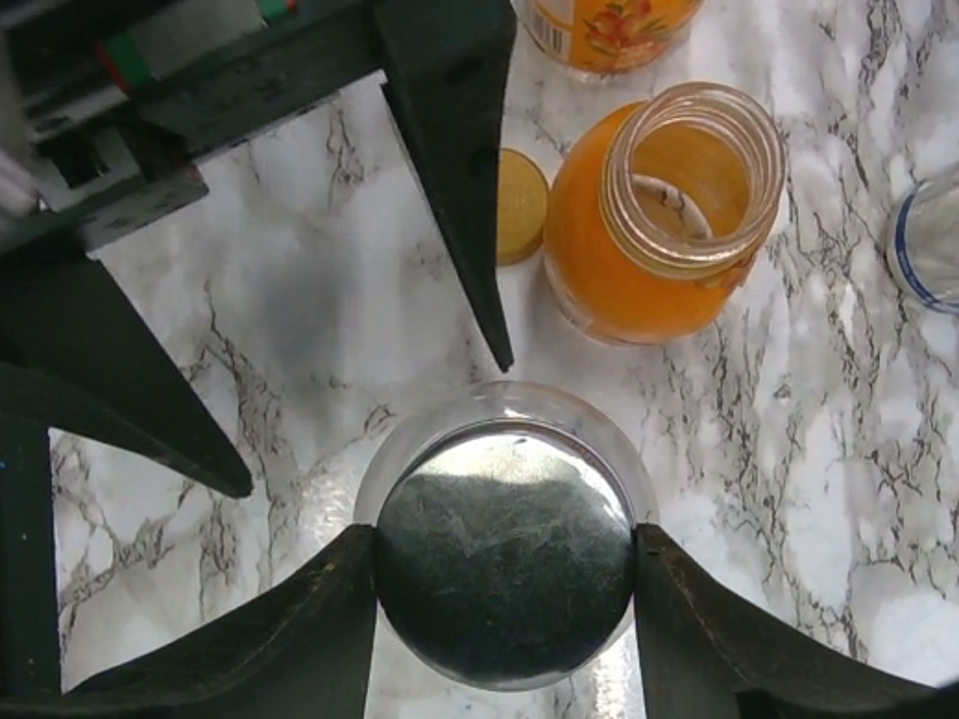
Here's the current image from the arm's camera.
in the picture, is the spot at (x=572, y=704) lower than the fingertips yes
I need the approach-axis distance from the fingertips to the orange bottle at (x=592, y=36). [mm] 169
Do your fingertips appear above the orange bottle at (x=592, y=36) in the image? no
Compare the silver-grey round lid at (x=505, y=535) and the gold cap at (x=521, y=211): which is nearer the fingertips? silver-grey round lid
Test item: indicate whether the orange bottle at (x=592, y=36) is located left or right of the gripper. right
